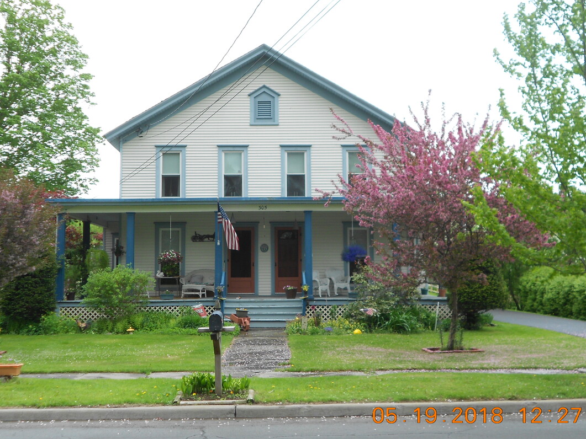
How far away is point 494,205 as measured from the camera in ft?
40.8

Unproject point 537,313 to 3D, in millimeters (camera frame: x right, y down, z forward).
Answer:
(10684, 4122, 25613)

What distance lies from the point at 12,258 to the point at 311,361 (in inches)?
285

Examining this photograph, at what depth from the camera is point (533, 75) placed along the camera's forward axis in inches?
395

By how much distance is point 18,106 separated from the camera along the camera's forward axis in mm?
25608

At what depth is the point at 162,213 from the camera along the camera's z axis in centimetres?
2075

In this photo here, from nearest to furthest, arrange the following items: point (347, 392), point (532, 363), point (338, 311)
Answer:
point (347, 392), point (532, 363), point (338, 311)

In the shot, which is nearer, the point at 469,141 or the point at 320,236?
the point at 469,141

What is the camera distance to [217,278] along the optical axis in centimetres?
1892

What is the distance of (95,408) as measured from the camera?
820cm

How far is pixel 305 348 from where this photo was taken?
13.8m

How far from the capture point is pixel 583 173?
9558 millimetres

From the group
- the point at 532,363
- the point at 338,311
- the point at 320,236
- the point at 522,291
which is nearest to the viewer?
the point at 532,363

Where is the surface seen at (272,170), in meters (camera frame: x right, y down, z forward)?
(-0.77, -1.85, 21.62)

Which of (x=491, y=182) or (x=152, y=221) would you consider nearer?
(x=491, y=182)

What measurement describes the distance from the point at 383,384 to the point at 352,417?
147 cm

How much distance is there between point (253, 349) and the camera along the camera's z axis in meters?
14.0

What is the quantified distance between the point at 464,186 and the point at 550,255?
3.05 meters

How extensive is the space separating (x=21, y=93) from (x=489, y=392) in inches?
946

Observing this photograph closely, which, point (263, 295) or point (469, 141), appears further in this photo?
point (263, 295)

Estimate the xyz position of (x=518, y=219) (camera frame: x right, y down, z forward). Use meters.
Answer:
(4.76, 0.00, 12.34)

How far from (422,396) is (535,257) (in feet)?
10.8

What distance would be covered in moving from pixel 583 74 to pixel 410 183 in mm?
4055
